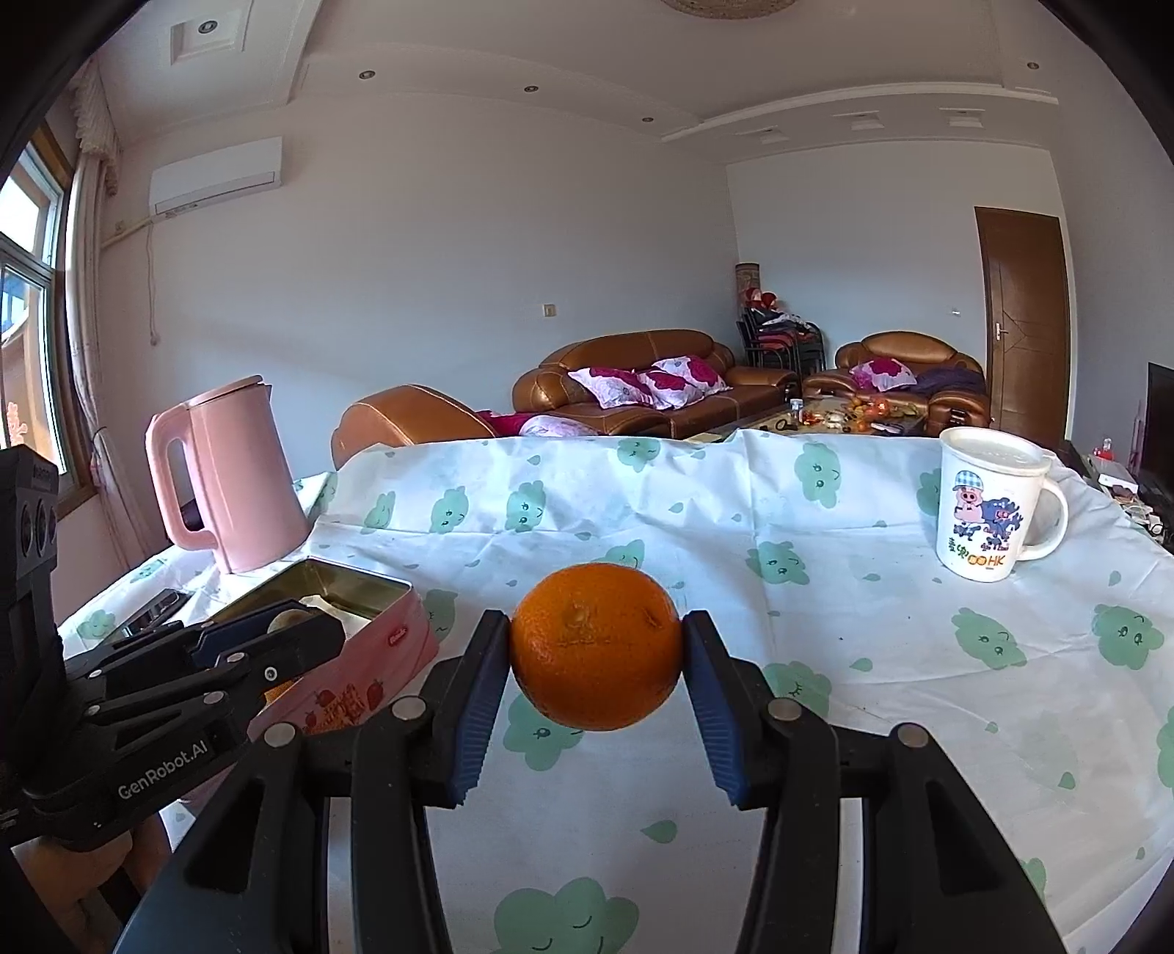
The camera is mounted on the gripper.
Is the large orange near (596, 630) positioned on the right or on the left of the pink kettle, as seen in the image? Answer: right
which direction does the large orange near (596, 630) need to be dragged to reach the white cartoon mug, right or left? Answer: right
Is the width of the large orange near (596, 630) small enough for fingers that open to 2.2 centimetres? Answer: no
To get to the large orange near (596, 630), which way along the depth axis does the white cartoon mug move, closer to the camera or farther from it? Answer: closer
